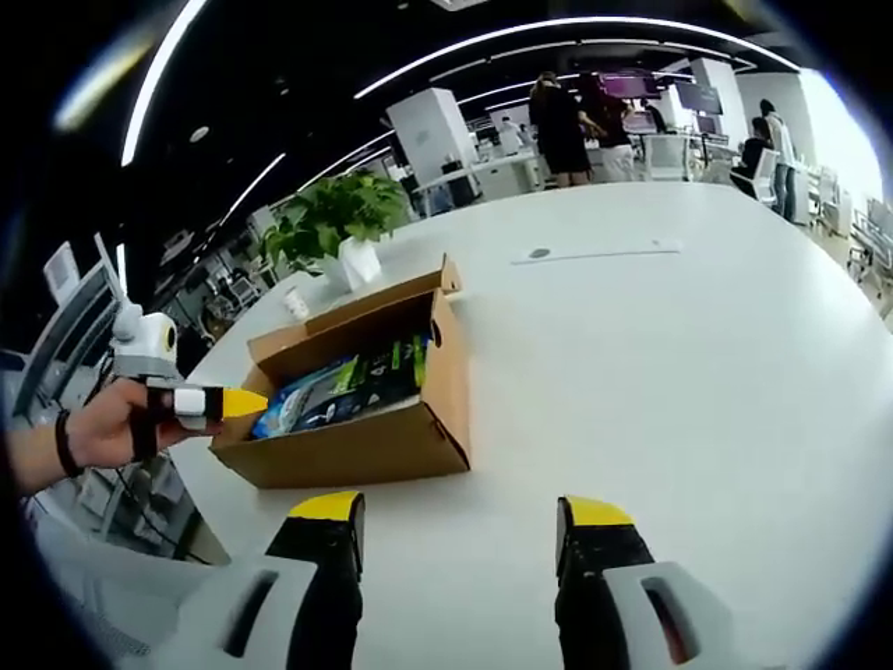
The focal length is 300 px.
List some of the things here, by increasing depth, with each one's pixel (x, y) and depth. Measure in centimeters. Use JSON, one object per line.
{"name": "brown cardboard box", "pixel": [429, 436], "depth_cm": 19.6}
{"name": "black green package", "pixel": [391, 376], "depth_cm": 24.7}
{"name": "blue plastic package", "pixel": [285, 411], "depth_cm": 34.1}
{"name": "green potted plant", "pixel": [331, 226], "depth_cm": 56.2}
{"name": "white office chair", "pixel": [246, 292], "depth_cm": 410.7}

